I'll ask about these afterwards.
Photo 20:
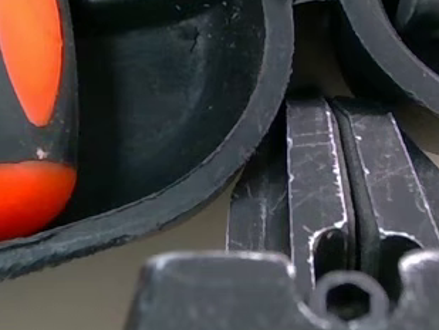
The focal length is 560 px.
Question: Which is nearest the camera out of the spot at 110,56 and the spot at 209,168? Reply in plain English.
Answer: That would be the spot at 209,168.

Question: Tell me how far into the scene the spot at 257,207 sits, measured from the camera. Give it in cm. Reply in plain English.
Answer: Roughly 7.1 cm.

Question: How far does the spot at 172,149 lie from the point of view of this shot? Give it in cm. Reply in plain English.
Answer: I'd say 9.7 cm.

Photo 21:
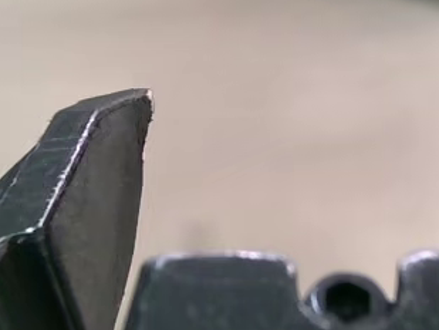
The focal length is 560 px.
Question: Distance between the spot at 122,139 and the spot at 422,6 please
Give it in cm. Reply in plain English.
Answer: Around 14.1 cm.

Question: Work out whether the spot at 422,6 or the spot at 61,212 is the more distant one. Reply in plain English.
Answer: The spot at 422,6 is deeper.

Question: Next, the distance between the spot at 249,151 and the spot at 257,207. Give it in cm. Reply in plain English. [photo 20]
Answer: Close to 0.7 cm.

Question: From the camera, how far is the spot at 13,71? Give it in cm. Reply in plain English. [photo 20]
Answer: 7.5 cm.

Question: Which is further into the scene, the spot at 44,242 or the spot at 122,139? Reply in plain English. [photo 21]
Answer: Probably the spot at 122,139.

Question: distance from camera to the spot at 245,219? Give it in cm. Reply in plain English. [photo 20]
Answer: Maybe 7.0 cm.

